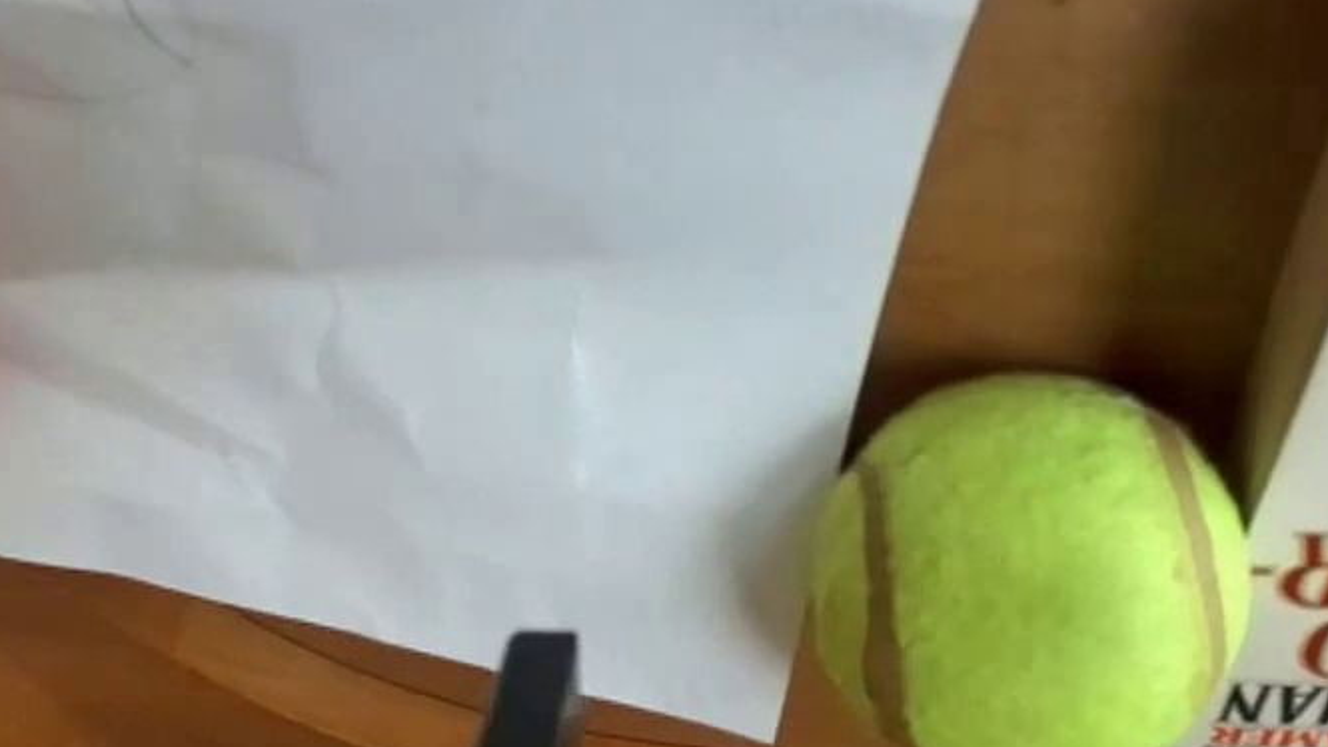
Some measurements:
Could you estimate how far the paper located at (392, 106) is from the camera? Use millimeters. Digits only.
188
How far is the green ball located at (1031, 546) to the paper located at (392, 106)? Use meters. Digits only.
0.101
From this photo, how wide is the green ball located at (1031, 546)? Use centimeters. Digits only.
5.9
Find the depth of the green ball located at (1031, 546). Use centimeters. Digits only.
19.5
